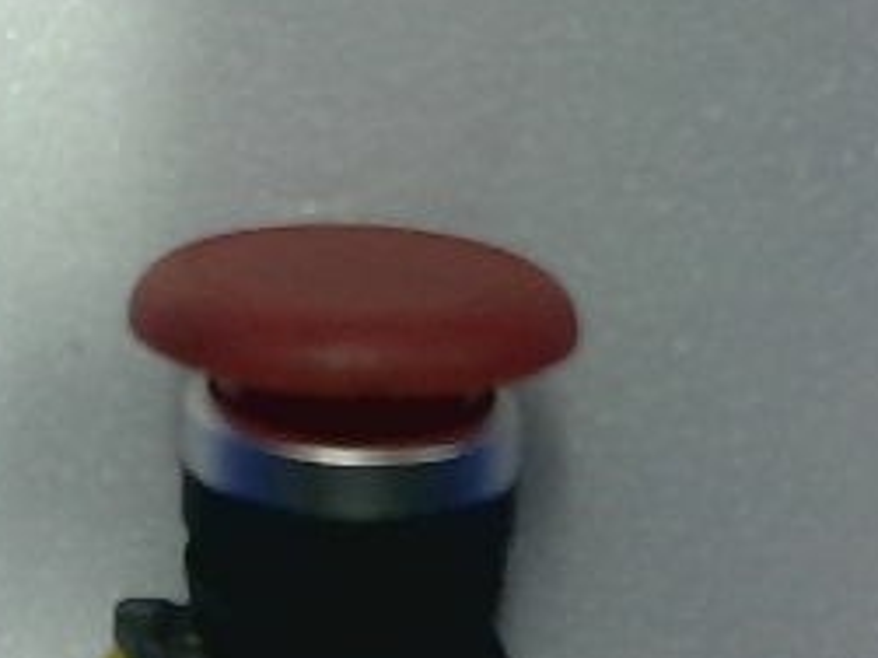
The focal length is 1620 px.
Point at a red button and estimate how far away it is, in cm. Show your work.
Position in the image: (327, 323)
Edges: (134, 330), (575, 330)
Apparent span = 575 - 134 = 441 px
Physical span ≈ 3.7 cm
Distance = focal length × physical span / apparent span = 1620 × 3.7 / 441 = 13.6 cm
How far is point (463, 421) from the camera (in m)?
0.134
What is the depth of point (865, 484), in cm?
16.3
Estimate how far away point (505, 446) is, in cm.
13.7
